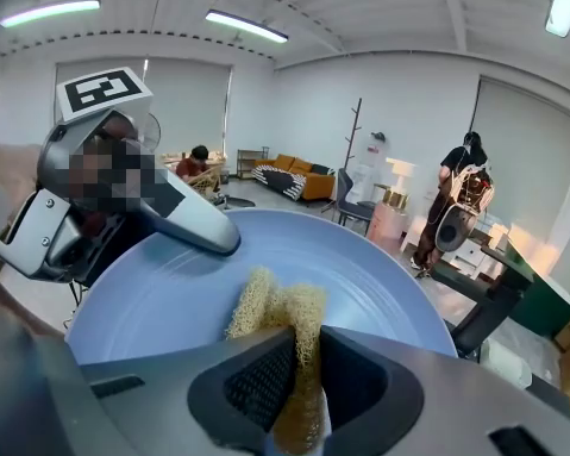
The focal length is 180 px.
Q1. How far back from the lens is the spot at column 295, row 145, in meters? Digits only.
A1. 3.562

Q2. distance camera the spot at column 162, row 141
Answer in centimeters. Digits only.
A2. 323.8

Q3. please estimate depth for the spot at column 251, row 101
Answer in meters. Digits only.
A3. 3.683

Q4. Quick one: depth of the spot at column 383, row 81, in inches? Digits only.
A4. 80.4

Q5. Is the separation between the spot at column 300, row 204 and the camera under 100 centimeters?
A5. no

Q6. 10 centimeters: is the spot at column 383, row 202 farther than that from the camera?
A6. yes

